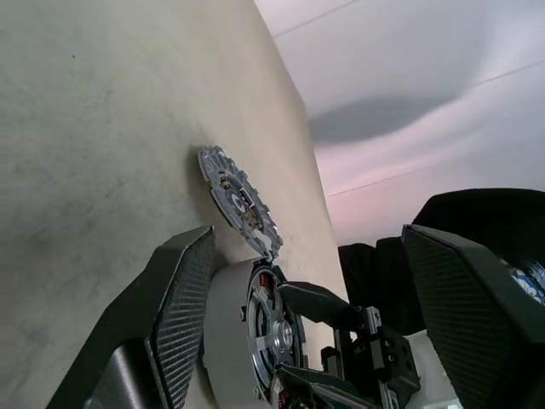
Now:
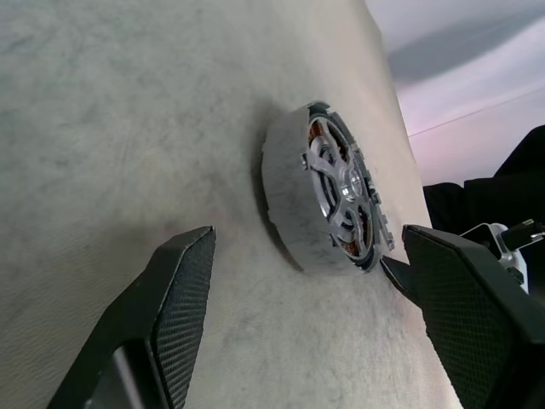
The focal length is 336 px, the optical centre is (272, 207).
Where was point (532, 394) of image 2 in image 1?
on the gripper
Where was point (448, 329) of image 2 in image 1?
on the gripper
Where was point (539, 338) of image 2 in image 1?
on the gripper
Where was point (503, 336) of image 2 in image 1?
on the gripper
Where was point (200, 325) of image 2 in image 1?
on the gripper
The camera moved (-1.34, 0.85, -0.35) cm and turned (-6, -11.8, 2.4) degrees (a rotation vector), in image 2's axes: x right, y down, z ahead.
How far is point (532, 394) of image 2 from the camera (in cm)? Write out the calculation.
Match in image 1: it moves with the camera, so can't triangulate
Depth by eye ~ 5.6 cm
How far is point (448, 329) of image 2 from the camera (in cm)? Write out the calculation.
Match in image 1: it moves with the camera, so can't triangulate
Depth by eye ~ 7.8 cm
